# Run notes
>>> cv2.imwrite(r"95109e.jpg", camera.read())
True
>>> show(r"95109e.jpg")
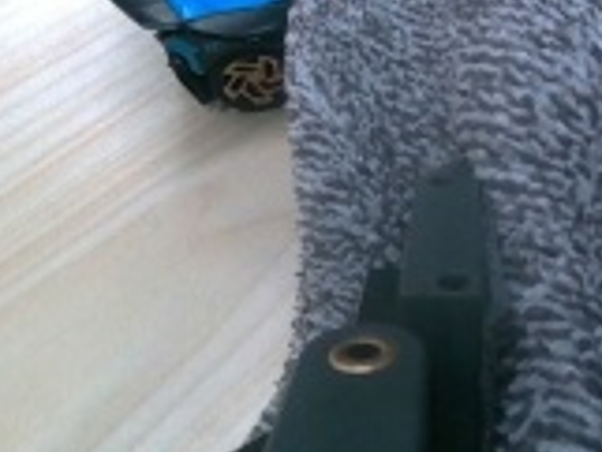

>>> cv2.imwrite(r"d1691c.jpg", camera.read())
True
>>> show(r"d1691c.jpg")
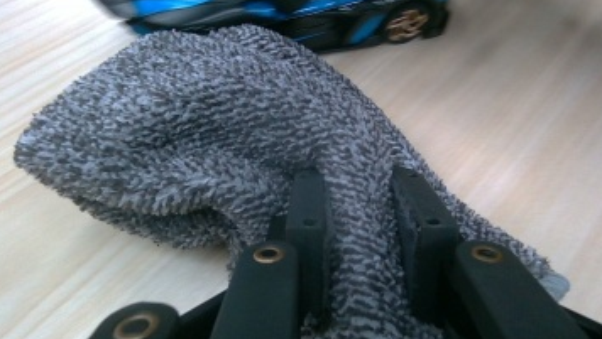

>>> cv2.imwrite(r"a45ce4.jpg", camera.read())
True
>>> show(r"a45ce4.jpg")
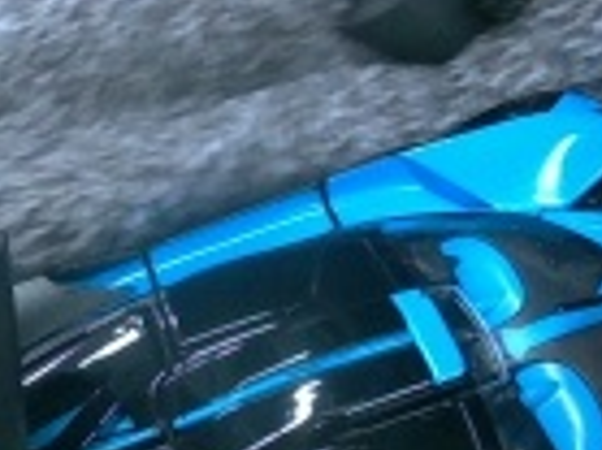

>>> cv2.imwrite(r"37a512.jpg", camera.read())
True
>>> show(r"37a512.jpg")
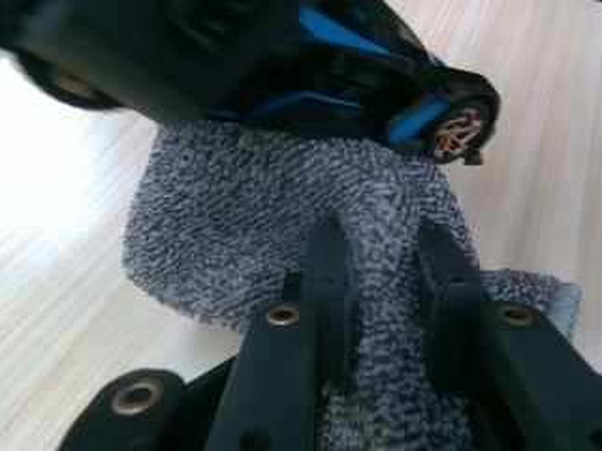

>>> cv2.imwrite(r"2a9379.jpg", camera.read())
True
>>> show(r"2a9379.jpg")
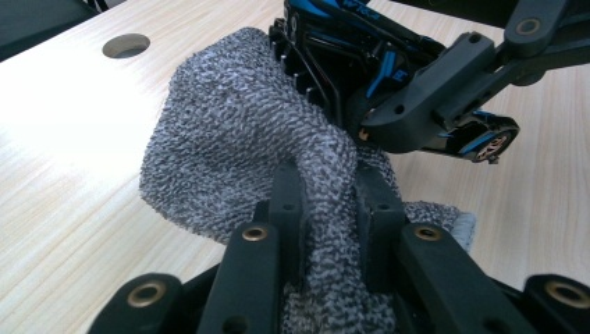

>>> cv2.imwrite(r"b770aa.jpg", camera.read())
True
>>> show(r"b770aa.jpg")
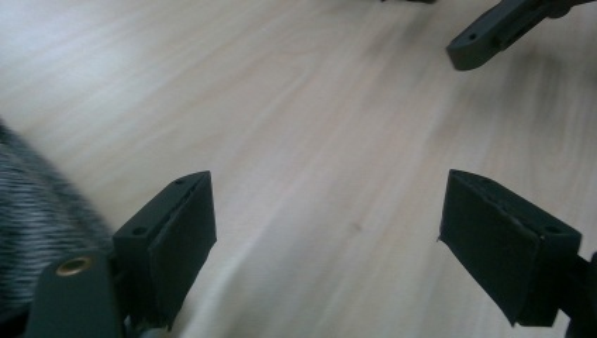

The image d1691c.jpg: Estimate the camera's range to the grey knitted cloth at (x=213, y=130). 9.0 centimeters.
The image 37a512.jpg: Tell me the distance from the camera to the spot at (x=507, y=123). 23.8 centimeters.
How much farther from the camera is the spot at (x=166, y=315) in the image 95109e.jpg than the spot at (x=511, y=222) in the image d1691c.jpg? 5.5 centimeters.
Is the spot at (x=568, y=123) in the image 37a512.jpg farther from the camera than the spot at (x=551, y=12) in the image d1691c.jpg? Yes.
